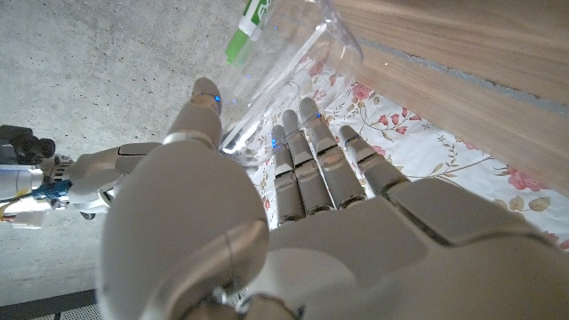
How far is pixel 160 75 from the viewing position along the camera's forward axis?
678 mm

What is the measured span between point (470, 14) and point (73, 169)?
1.237 feet

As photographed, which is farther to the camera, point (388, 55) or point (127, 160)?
point (388, 55)

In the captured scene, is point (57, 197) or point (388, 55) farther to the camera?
point (388, 55)

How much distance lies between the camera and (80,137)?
672 millimetres

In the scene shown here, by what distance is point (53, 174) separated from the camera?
205mm

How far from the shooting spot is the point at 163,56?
0.652 metres

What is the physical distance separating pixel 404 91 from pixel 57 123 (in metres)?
0.967

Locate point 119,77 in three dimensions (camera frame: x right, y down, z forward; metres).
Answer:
(-0.512, -0.256, 0.631)

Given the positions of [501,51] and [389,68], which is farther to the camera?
[389,68]

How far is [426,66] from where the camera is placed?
9.24 inches

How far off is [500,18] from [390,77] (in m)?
0.243

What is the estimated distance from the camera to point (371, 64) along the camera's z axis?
0.356 meters

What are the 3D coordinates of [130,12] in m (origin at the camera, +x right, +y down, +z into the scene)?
(-0.423, -0.395, 0.558)

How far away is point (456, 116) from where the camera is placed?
0.310 meters

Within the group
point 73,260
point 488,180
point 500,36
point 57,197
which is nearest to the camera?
point 500,36

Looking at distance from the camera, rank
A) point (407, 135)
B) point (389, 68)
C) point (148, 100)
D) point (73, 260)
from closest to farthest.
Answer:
point (389, 68), point (407, 135), point (148, 100), point (73, 260)

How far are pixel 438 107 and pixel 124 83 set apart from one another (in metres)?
0.846

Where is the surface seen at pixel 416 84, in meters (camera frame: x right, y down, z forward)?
(0.210, -0.114, 0.305)

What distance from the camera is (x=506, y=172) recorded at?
352mm

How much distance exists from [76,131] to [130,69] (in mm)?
266

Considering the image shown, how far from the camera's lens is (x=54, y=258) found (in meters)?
0.887

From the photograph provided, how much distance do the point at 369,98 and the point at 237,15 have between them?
51.6 centimetres
